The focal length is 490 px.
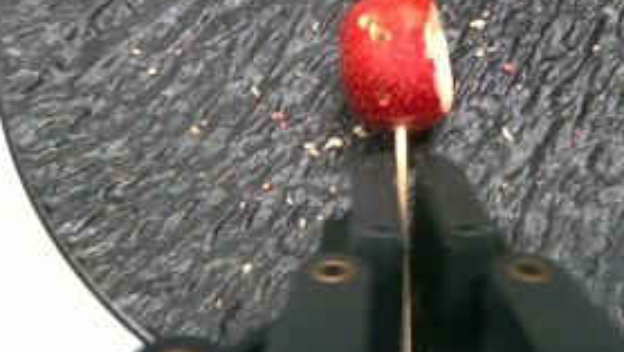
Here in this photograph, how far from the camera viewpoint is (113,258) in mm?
106

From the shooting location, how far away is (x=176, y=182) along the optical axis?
115 millimetres

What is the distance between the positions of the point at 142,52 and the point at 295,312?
0.09m

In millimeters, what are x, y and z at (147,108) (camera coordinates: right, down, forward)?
(-39, -16, 120)

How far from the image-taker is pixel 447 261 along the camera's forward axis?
73 mm

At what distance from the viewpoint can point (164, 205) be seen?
0.11m

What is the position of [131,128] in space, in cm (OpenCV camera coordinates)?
(-4.2, -1.1, 11.8)

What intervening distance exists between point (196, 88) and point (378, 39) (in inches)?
2.05

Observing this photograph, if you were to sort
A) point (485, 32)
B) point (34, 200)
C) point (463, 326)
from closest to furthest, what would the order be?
point (463, 326)
point (34, 200)
point (485, 32)

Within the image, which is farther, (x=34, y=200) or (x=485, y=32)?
(x=485, y=32)

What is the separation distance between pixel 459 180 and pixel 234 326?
5.5cm

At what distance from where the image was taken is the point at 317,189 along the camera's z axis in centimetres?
11.8

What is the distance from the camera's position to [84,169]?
4.42 inches

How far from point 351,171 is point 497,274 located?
56 mm

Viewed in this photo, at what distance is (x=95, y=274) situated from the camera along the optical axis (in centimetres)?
10.4

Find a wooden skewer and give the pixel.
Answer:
(402, 191)

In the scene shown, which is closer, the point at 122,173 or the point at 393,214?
the point at 393,214

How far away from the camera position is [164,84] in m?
0.12
